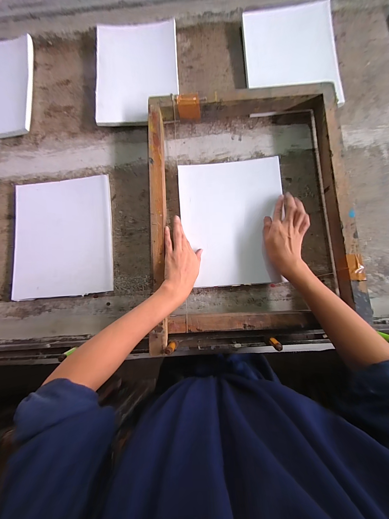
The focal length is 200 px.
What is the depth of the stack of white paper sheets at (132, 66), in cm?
48.8
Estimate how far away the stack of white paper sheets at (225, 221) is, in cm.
42.3
